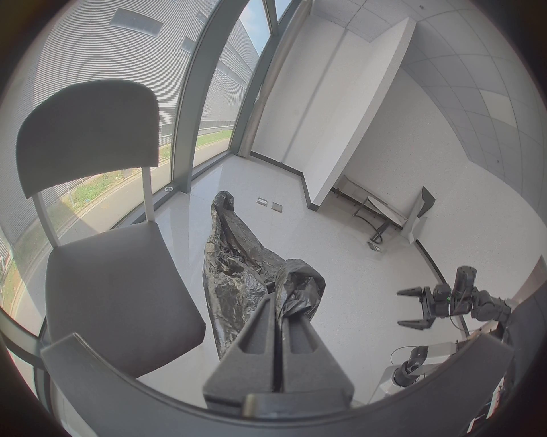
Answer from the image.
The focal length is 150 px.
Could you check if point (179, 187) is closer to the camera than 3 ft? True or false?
False
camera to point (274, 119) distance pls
7.4 ft
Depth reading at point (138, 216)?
2.4 ft
